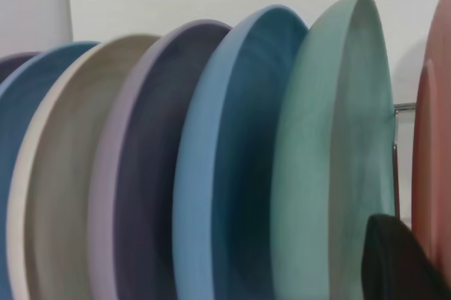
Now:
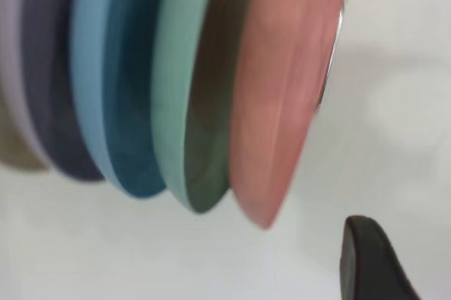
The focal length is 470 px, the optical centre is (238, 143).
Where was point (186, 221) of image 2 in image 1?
out of view
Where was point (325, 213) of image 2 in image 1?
out of view
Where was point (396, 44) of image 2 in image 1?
out of view
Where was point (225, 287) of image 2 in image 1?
out of view
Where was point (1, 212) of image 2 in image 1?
out of view
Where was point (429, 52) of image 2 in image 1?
out of view
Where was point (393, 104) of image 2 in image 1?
out of view
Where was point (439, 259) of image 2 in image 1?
out of view
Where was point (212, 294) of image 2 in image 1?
out of view
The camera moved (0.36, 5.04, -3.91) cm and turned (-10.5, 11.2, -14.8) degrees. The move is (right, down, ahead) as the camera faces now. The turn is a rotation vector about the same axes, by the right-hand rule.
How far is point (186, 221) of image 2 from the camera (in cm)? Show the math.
Match in image 1: out of view, so can't triangulate
Depth by eye ≈ 42.5 cm
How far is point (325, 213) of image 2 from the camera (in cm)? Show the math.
Match in image 1: out of view, so can't triangulate
Depth by eye ≈ 40.1 cm
